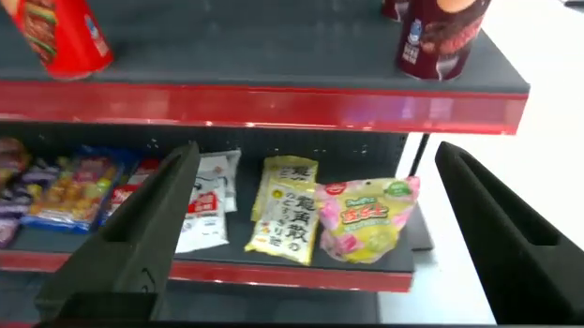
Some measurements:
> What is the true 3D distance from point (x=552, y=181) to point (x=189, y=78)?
About 1.722 meters.
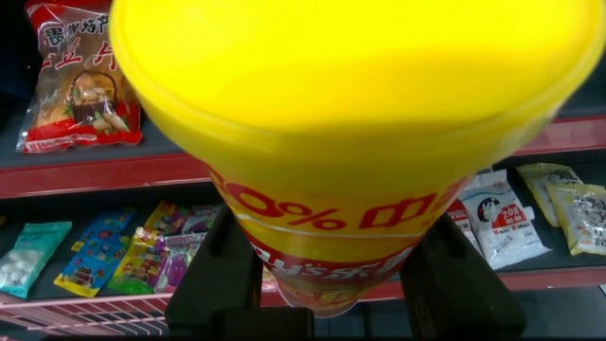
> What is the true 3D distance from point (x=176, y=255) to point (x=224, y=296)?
About 0.717 meters.
